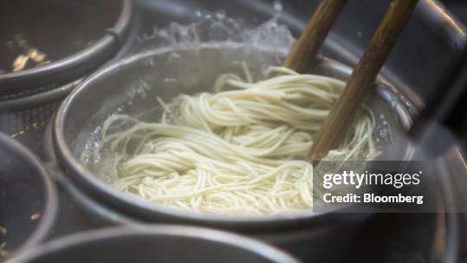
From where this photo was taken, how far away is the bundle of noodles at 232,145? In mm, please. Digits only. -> 406
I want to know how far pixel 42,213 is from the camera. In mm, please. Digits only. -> 311
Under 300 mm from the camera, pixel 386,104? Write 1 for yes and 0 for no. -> 0
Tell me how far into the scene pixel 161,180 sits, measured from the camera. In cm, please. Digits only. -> 38.0
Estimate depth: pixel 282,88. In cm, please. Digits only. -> 41.4
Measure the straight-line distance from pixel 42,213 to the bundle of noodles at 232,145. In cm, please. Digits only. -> 11.4
